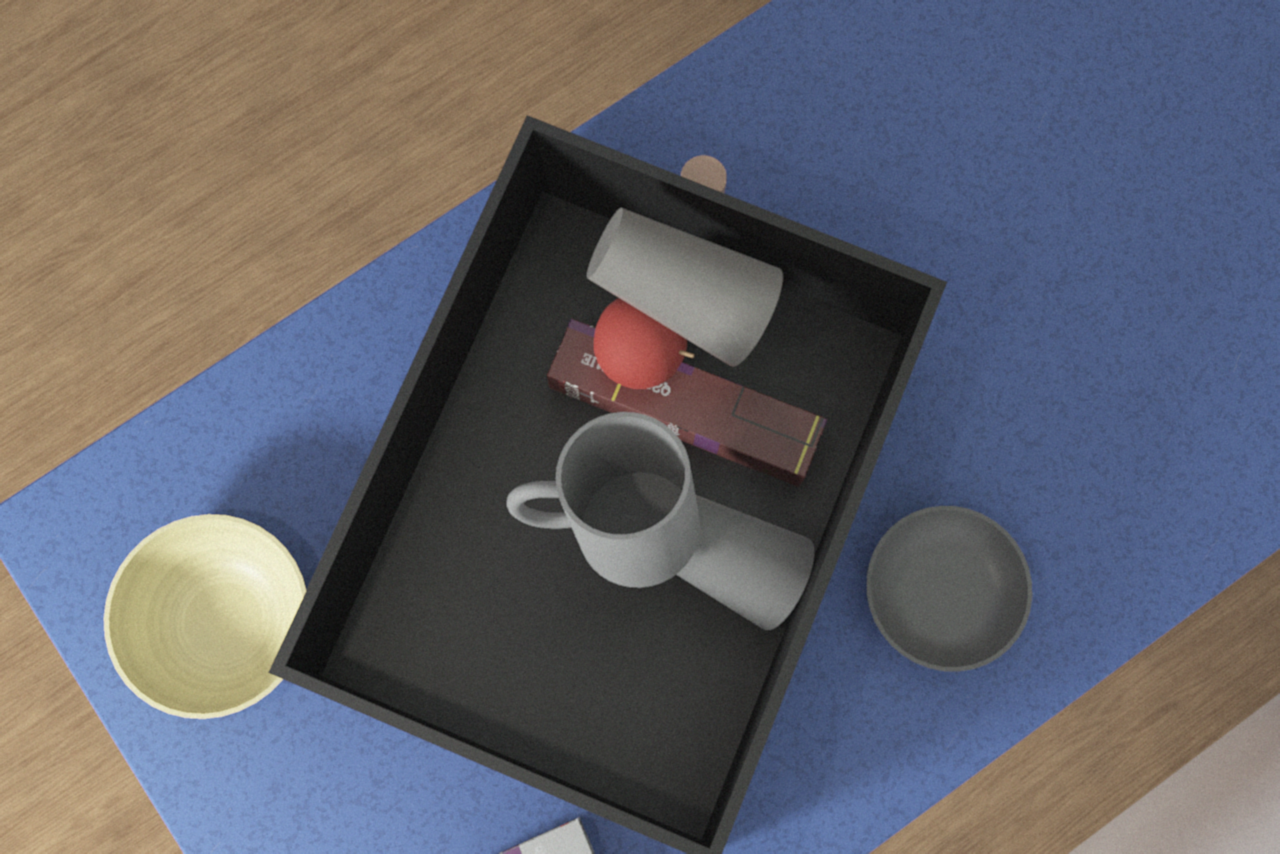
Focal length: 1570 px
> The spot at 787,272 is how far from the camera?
The depth is 1.108 m.
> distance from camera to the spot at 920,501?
Roughly 1.115 m from the viewpoint.
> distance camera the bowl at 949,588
Estimated at 1.098 m.
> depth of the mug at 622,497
The camera is 1.023 m from the mug at 622,497.
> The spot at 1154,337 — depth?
1.141 m.
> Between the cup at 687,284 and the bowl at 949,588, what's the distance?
I get 0.298 m.
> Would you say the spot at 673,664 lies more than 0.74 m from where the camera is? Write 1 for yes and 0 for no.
1
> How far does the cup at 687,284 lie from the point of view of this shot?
Estimated at 0.987 m.
